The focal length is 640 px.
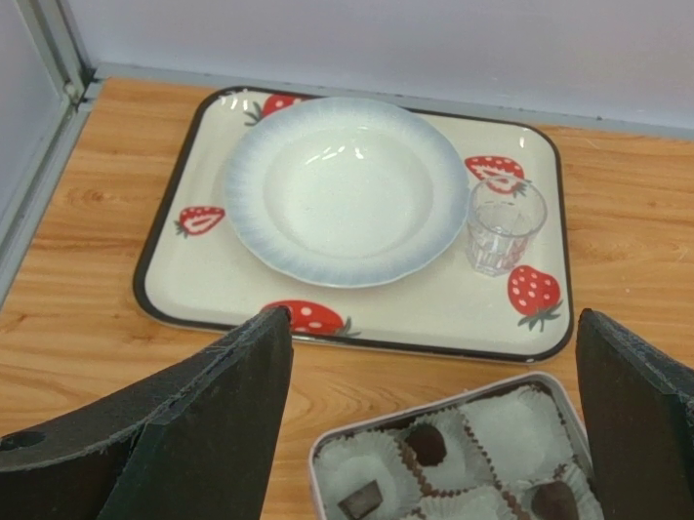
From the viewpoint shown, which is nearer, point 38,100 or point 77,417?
point 77,417

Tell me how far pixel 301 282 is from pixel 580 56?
364 millimetres

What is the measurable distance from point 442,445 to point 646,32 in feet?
1.459

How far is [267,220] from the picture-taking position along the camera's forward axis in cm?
53.5

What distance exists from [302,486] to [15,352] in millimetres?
236

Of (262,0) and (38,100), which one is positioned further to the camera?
(38,100)

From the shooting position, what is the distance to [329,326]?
0.516 metres

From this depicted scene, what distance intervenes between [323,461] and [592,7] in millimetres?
470

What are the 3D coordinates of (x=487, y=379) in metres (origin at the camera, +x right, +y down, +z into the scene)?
(0.112, 0.095, 0.494)

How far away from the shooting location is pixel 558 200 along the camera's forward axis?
58.5 centimetres

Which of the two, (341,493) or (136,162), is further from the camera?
(136,162)

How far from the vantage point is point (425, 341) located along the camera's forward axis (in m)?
0.511

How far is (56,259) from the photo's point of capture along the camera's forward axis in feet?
1.811

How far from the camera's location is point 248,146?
57.1cm

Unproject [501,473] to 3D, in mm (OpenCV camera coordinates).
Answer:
(107, 148, 429)

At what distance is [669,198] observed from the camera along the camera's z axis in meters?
0.605

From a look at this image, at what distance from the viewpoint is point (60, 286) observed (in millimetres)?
538

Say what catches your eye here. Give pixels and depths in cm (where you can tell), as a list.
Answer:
- tin (317, 491): 40.7 cm
- bowl (346, 191): 57.5 cm
- glass (505, 228)
- strawberry tray (389, 308): 52.6 cm
